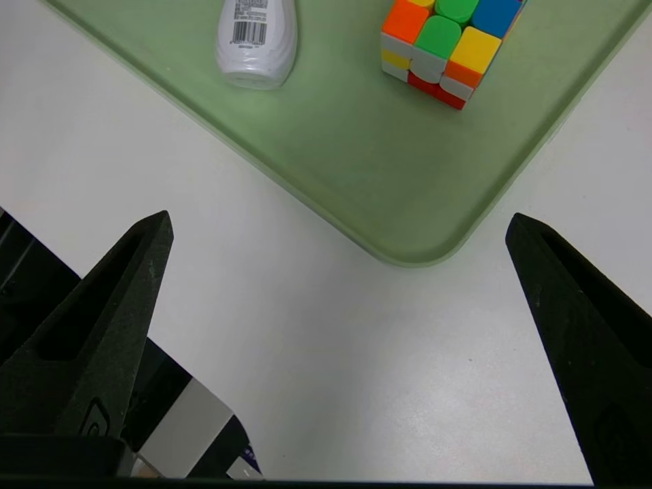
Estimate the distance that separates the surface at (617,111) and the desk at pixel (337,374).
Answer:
22.5 centimetres
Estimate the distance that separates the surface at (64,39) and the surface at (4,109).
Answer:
7.1 centimetres
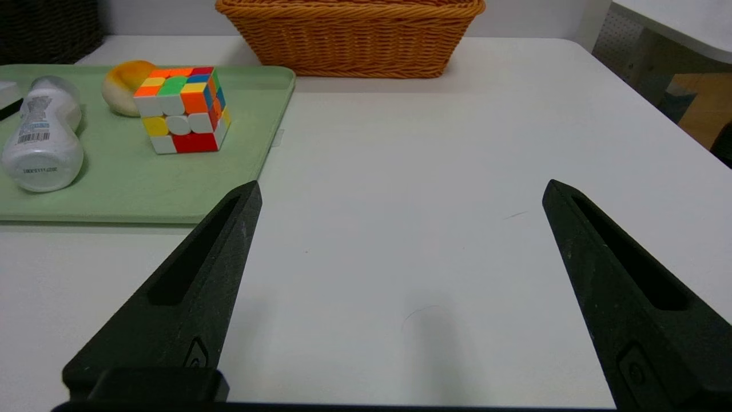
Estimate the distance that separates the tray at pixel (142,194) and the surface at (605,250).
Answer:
30.9 centimetres
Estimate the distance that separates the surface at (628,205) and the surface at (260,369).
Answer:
28.5 centimetres
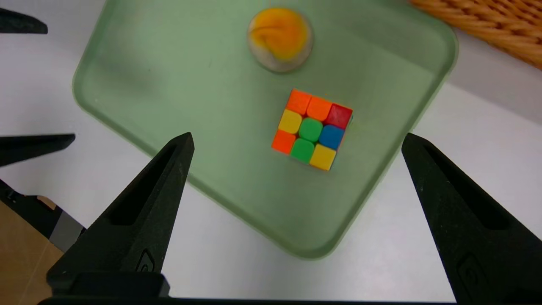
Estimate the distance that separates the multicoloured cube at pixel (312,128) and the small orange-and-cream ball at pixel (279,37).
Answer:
9.3 centimetres
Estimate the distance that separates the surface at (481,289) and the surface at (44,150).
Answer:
24.2 centimetres
